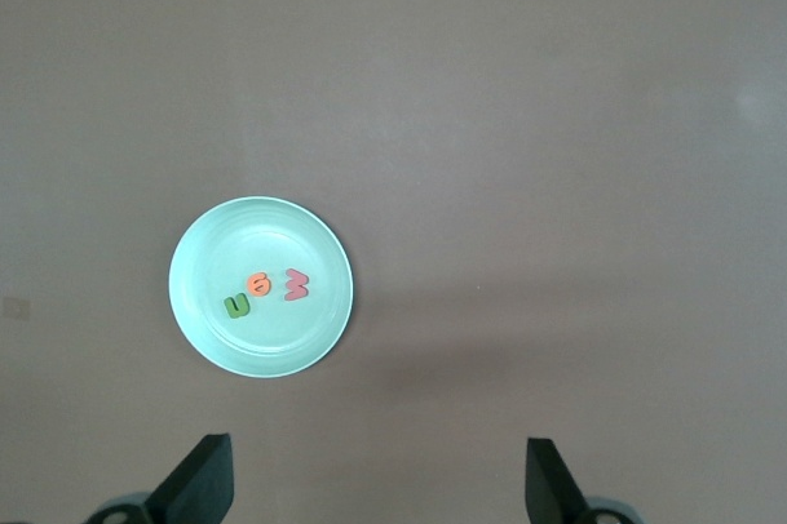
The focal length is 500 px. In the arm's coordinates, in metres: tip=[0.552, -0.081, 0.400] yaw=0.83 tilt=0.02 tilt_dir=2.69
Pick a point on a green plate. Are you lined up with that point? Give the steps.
Green plate: pixel (260, 343)
Spot straight below the gripper: (406, 286)
Offset right in the image ~ -0.165 m
Offset up in the image ~ -0.064 m
Image right, in the arm's axes = (cos(yaw), sin(yaw)) = (cos(0.83), sin(0.83)) = (0.675, 0.738)
Image up, in the arm's axes = (-sin(yaw), cos(yaw)) = (-0.738, 0.675)
Move = offset right * image right + offset up * image up = -0.165 * (0.675, 0.738) + (-0.064) * (-0.738, 0.675) = (-0.064, -0.165) m
New position = tip + move = (0.552, -0.081) + (-0.064, -0.165) = (0.488, -0.246) m
Length of the move = sqrt((-0.064)**2 + (-0.165)**2) = 0.177 m
Lined up (within 0.02 m)? 0.177 >= 0.02, so no
